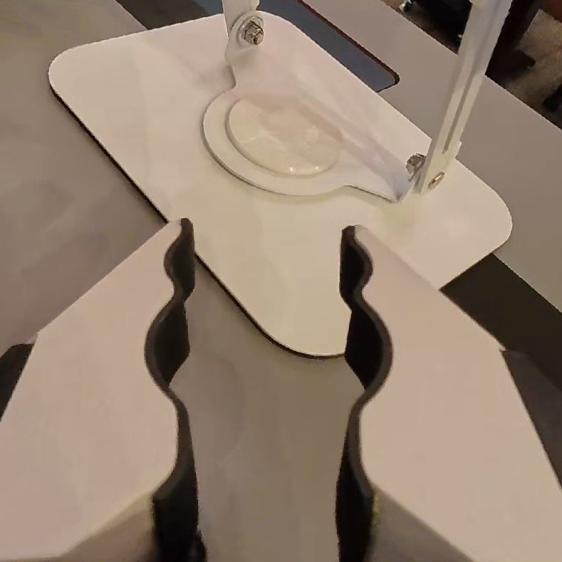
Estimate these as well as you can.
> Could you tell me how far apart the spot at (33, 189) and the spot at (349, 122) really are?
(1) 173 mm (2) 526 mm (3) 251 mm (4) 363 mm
1
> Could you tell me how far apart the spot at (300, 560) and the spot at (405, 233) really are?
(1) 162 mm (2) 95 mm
1
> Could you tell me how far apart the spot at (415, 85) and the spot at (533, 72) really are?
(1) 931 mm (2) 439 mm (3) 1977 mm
3
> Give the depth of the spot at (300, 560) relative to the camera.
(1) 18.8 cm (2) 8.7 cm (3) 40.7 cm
1
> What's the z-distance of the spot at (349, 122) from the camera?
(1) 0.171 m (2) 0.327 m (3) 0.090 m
2
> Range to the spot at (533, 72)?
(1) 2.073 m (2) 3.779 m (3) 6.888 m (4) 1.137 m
1
